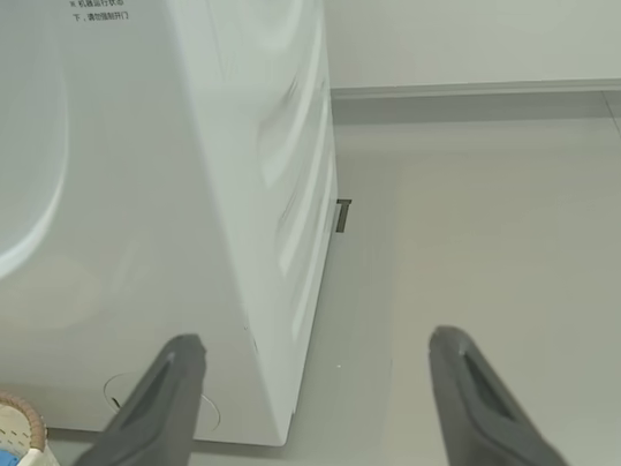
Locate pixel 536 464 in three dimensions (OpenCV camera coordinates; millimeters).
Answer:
(31, 31, 75)

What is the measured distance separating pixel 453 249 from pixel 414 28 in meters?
0.358

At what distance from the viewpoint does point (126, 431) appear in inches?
3.22

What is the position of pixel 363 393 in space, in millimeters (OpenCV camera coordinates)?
(55, 168, 588)

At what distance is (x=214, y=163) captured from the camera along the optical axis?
0.331 metres

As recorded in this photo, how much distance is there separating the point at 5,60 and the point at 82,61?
0.060 m

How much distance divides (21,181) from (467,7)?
70.4 cm

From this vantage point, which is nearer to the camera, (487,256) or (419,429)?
(419,429)

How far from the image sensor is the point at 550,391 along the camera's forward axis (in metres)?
0.567

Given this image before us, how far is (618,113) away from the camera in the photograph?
3.155 feet

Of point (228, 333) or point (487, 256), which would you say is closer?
point (228, 333)

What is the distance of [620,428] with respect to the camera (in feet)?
1.731

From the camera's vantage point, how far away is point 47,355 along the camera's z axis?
0.476 meters

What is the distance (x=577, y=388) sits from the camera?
0.565 meters

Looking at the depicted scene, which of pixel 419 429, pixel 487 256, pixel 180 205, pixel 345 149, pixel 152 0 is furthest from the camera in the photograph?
pixel 345 149

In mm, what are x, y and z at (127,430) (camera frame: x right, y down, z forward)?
(-26, 29, 82)

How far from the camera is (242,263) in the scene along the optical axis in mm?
388

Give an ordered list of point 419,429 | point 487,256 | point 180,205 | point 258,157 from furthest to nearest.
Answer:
point 487,256 > point 419,429 > point 258,157 > point 180,205

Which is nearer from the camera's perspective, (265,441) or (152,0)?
(152,0)

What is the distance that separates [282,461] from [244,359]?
0.523 feet

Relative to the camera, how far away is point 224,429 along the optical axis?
1.680ft

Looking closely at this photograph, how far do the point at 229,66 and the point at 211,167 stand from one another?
2.59 inches
